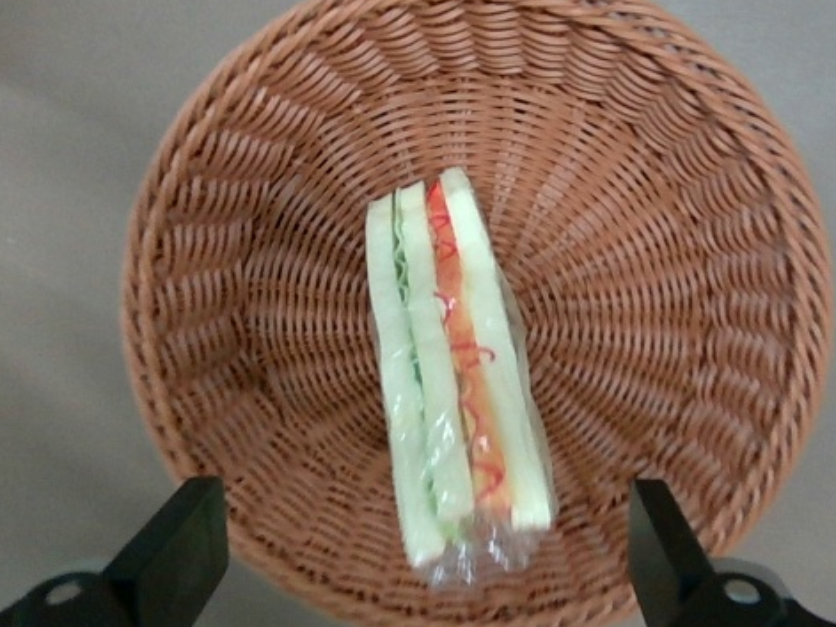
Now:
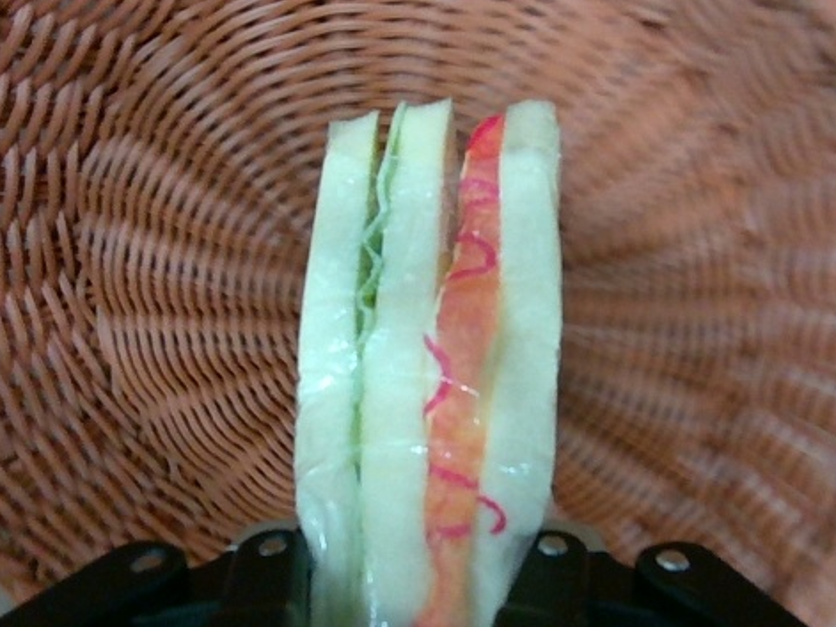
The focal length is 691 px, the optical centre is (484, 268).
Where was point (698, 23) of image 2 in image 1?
[621, 98]
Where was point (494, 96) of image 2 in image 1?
[506, 167]
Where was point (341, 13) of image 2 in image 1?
[401, 138]
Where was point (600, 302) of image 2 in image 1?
[603, 281]
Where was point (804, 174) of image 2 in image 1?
[707, 172]
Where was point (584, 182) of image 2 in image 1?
[575, 207]
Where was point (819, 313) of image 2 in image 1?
[739, 254]
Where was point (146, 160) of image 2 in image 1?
[288, 258]
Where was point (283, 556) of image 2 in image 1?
on the gripper
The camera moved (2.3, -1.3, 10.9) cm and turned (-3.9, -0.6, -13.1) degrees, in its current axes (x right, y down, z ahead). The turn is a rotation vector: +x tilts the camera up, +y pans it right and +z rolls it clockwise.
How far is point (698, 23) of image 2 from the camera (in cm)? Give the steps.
In image 1: (621, 98)
Lens distortion: small
With the camera's turn undone = (621, 98) rotated by (3.9, 0.6, 13.1) degrees = (672, 84)
Shift in y = 84 − 23 = 61 px
Pixels from centre = 84 − 268 = -184 px
Depth = (focal length × move down − pixels from centre × move ahead) / shift = (691 × (-1.3) − (-184) × 10.9) / 61 = (-898.3 − (-2005.6)) / 61 = 1107.3 / 61 = 18.2 cm
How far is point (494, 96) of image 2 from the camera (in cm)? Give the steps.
In image 1: (506, 167)
Lens distortion: small
With the camera's turn undone = (506, 167) rotated by (3.9, 0.6, 13.1) degrees = (542, 127)
Shift in x = 542 − 494 = 48 px
Pixels from centre = 542 − 484 = 58 px
Depth = (focal length × move right − pixels from centre × move ahead) / shift = (691 × 2.3 − 58 × 10.9) / 48 = (1589.3 − 632.2) / 48 = 957.1 / 48 = 19.9 cm
